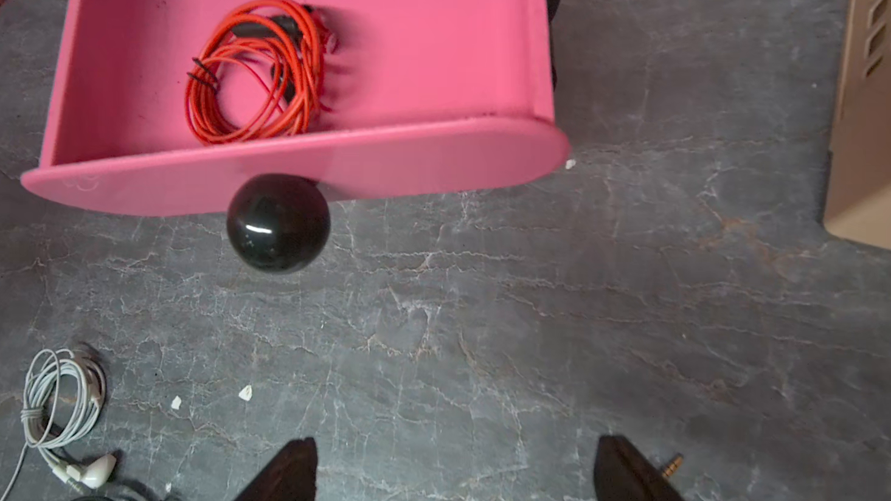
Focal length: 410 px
### width of the round black knob at (x=277, y=216) less than 70 mm? Return a boolean.
true

### answer left or right: which way must the round black knob at (x=277, y=216) move to be horizontally centred in the image?
right

